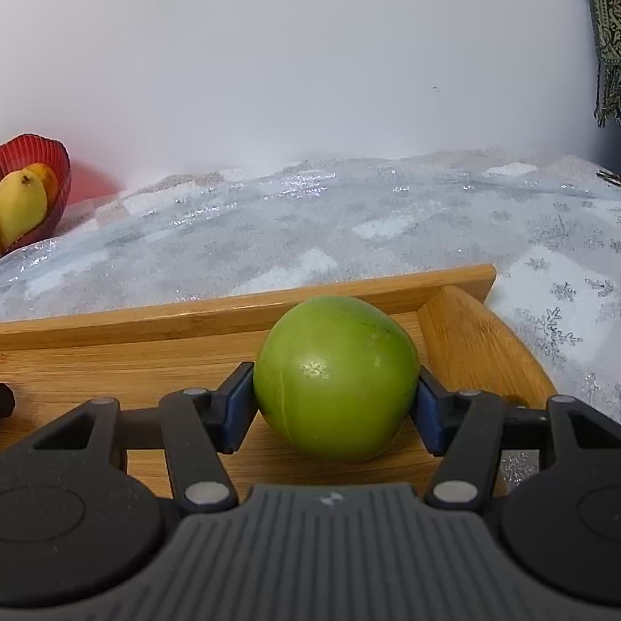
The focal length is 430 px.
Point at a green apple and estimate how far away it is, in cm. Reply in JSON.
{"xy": [336, 366], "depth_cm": 10.9}
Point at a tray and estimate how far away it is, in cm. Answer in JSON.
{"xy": [133, 356], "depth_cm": 20.7}
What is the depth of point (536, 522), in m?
0.047
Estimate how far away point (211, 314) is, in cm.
20.8
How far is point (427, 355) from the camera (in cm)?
18.7
